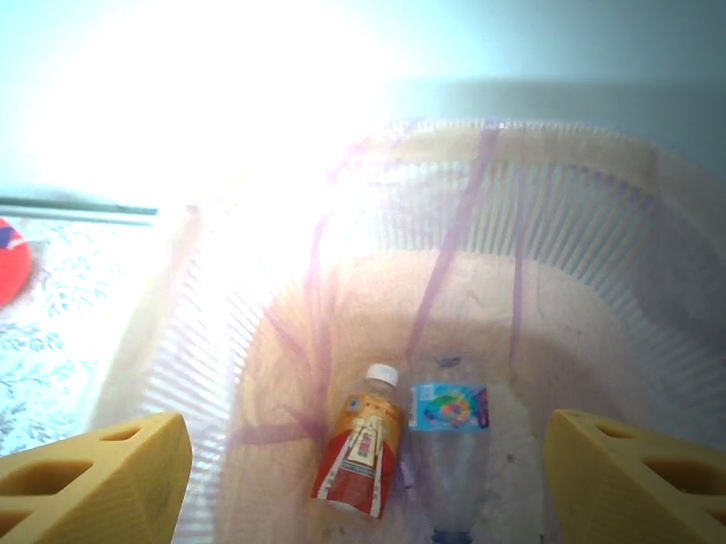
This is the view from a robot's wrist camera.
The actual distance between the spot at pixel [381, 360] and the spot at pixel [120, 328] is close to 28.9cm.
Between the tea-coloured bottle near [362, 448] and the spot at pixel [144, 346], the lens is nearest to the spot at pixel [144, 346].
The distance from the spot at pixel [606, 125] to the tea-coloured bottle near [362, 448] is 35.2cm.
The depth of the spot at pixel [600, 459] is 7.4cm.
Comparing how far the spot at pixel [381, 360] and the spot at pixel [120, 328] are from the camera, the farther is the spot at pixel [381, 360].
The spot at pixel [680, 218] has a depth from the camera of 18.2cm.
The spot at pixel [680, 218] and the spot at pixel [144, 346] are 22.3cm apart.
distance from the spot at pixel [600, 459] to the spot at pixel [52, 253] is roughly 69.1cm
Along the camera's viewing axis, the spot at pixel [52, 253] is 59.1cm out.
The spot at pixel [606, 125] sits 39.6cm from the camera.
